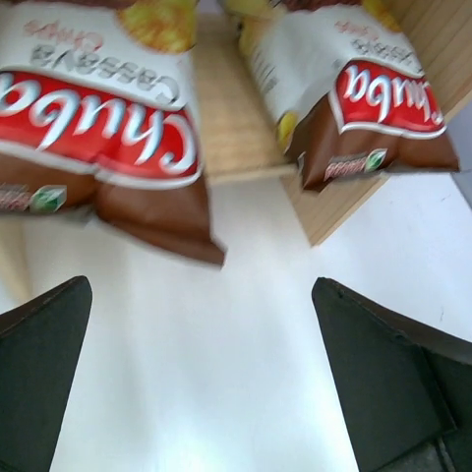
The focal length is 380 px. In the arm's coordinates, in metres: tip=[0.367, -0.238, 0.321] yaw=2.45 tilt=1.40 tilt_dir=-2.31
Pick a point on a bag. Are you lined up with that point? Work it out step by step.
Bag: at (347, 92)
Going straight down, the gripper lands at: (141, 398)
Gap right in the image ≈ 0.103 m
Gap up in the image ≈ 0.164 m
Image right, in the arm's axes = (cos(yaw), sin(yaw)) = (cos(2.45), sin(2.45)) = (-0.770, 0.638)
Image up, in the arm's axes = (-sin(yaw), cos(yaw)) = (-0.638, -0.770)
Move = gap right × image right + gap up × image up = 0.103 × (-0.770, 0.638) + 0.164 × (-0.638, -0.770) = (-0.184, -0.061) m
Target = tip + move = (0.367, -0.238) + (-0.184, -0.061) = (0.183, -0.299) m
Length of the move = √((-0.184)² + (-0.061)²) = 0.194 m
Lined up (within 0.02 m)? 0.194 ≥ 0.02, so no
